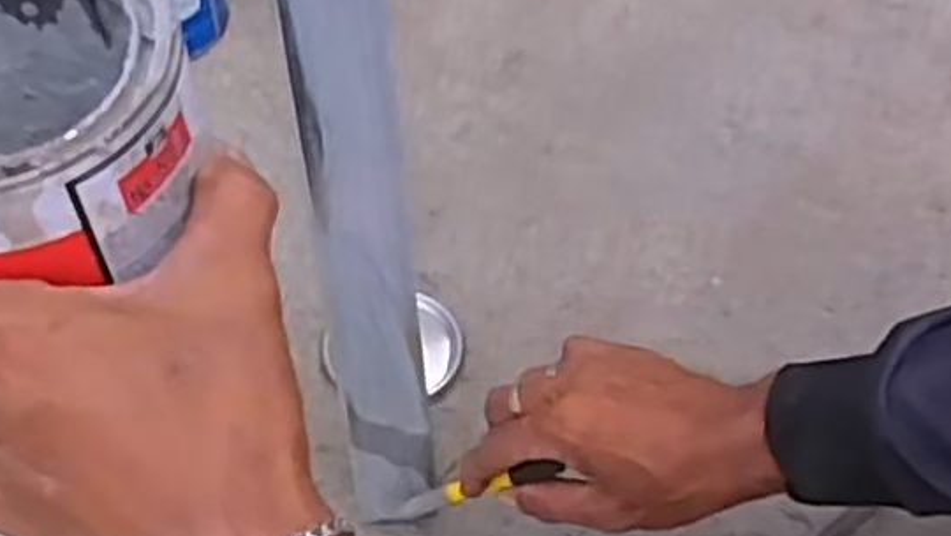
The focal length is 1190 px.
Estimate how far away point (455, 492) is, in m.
0.634
